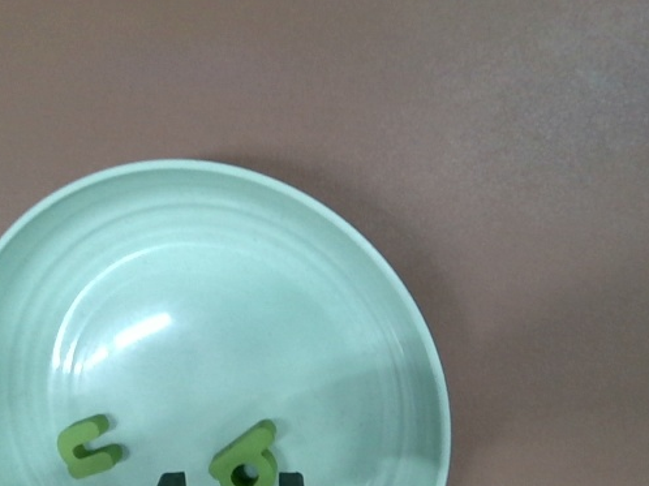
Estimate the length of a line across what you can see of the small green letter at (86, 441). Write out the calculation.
Actual size ≈ 2.4 cm
Opposite edges: (77, 422), (101, 471)
Size in pixels = √((101 - 77)² + (471 - 422)²) = 55 px
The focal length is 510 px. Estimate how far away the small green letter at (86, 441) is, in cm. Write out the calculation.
Distance from the camera = focal length · actual size / size in pixels = 510 · 2.4 / 55 = 22.3 cm
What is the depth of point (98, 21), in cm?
19.9
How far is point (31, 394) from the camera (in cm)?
22.1
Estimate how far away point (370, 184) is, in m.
0.191
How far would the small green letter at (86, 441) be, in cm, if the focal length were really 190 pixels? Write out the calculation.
Distance from the camera = focal length · actual size / size in pixels = 190 · 2.4 / 55 = 8.3 cm
